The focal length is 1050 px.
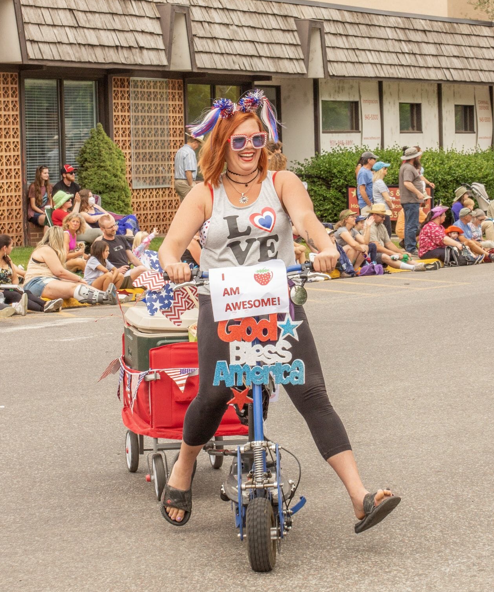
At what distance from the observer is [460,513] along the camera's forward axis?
15.9 feet

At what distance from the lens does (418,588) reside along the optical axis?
3958 millimetres

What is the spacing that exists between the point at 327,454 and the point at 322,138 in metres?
22.1

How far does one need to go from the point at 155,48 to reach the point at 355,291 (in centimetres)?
830

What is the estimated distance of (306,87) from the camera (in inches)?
1001

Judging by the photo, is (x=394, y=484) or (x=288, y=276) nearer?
(x=288, y=276)

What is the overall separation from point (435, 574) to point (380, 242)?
41.1ft

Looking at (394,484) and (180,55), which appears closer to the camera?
(394,484)

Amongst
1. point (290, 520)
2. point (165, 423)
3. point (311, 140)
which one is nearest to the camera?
point (290, 520)

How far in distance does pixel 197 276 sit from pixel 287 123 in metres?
21.7

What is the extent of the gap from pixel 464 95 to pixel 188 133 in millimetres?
26500

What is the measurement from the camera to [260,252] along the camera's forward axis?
4407 mm

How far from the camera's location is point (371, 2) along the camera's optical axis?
3099 centimetres

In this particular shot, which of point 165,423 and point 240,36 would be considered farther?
point 240,36

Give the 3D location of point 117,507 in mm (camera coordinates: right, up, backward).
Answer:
(-627, -1029, -5094)

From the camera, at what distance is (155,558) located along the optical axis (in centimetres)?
437

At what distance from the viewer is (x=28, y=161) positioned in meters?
19.7

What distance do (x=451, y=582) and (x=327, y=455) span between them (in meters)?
0.71

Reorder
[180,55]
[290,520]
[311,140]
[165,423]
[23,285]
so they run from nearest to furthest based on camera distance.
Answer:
[290,520]
[165,423]
[23,285]
[180,55]
[311,140]

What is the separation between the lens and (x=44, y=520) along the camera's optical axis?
4938 millimetres

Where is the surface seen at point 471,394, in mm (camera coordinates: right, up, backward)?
(1590, -696, -7431)

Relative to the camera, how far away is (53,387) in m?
7.95

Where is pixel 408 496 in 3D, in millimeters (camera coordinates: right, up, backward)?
(788, -979, -5124)
